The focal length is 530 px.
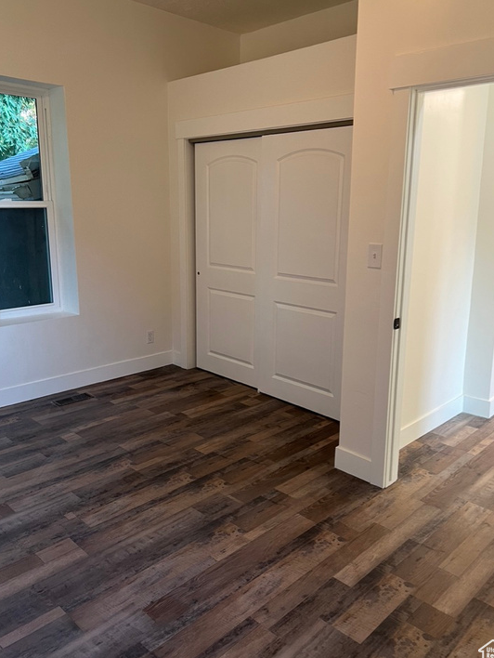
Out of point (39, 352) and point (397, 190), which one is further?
point (39, 352)

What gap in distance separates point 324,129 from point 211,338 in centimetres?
201

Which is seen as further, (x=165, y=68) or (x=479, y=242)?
(x=165, y=68)

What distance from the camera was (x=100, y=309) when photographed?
168 inches

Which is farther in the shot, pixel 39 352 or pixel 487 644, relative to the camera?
pixel 39 352

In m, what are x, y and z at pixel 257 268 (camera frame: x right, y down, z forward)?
(0.08, -0.46, 4.03)

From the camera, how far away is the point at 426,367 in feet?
10.9

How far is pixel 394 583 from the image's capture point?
2133 mm

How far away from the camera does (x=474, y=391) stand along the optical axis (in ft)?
12.3

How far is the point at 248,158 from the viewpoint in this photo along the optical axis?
3.96 m

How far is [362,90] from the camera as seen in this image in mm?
2579

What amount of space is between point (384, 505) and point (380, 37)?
7.39 feet

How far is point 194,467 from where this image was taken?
9.95ft

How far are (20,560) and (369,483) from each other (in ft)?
5.64

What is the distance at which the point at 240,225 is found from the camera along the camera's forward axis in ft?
13.5

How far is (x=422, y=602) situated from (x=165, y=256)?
3.40m

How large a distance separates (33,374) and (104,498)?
1620mm

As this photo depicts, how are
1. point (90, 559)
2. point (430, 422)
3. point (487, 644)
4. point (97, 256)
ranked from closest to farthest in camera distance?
point (487, 644) → point (90, 559) → point (430, 422) → point (97, 256)

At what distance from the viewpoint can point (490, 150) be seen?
3.36m

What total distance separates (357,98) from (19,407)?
3052 mm

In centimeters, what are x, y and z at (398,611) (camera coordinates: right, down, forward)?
(56, 104, 199)

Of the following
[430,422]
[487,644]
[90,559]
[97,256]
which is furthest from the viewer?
[97,256]

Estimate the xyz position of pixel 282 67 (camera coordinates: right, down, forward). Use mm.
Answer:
(237, -1732, 3488)
